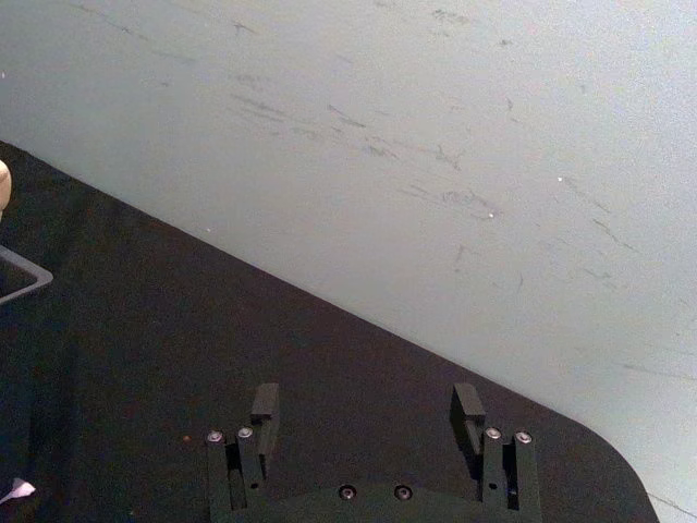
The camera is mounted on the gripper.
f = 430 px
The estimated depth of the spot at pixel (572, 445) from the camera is 15.9 in.
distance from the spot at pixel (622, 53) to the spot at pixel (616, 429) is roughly 13.8 in
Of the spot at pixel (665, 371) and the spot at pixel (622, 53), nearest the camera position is the spot at pixel (622, 53).
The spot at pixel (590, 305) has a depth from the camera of 15.5 in.
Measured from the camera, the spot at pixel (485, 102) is 14.1 in away.
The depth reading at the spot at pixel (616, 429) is 16.9 in.
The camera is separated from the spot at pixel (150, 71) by 16.9 in.
